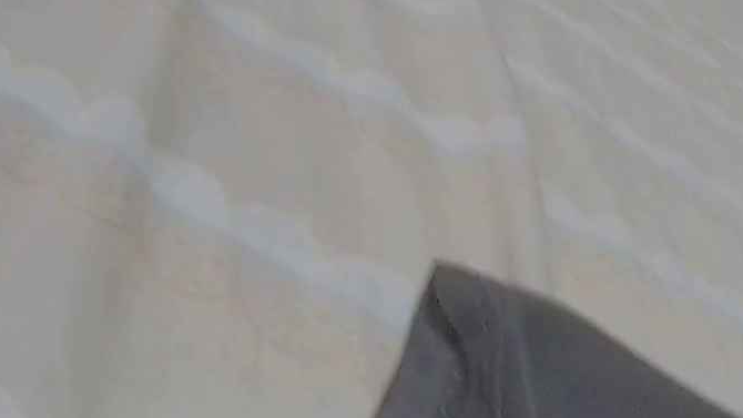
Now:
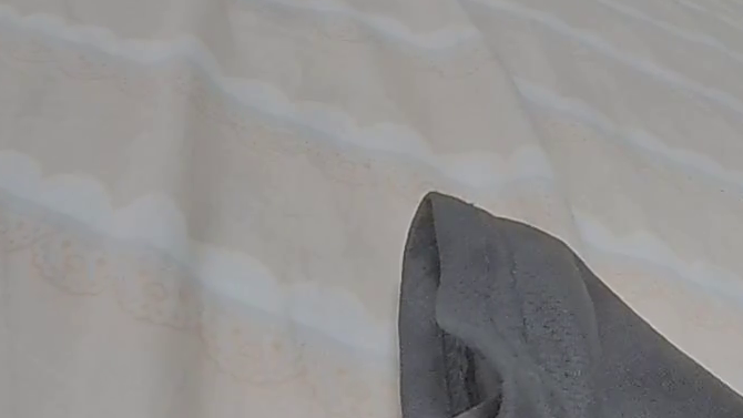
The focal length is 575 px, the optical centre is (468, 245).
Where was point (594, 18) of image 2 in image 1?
[595, 15]
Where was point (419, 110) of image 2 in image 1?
[404, 65]
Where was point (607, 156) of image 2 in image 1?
[586, 142]
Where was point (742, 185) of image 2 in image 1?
[718, 194]
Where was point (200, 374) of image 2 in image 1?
[131, 276]
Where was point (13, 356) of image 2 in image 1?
out of view
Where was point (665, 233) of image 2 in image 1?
[634, 223]
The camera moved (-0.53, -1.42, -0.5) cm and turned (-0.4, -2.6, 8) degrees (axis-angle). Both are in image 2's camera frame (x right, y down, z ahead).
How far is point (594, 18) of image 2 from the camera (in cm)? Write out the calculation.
Same point in image 1: (595, 15)
Lens distortion: too large to triangulate
Depth by eye ≈ 33.7 cm
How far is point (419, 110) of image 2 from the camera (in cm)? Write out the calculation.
Same point in image 1: (404, 65)
Lens distortion: small
Without the rotation = (404, 65) rotated by (0.4, 2.6, -8) degrees = (406, 70)
Parallax in y = 70 - 110 = -40 px
Pixels from centre = 70 - 245 = -175 px
Depth = (focal length · move down - pixels from centre · move ahead) / parallax = (575 · (-1.42) - (-175) · (-0.5)) / (-40) = (-816.5 - 87.5) / (-40) = -904 / (-40) = 22.6 cm
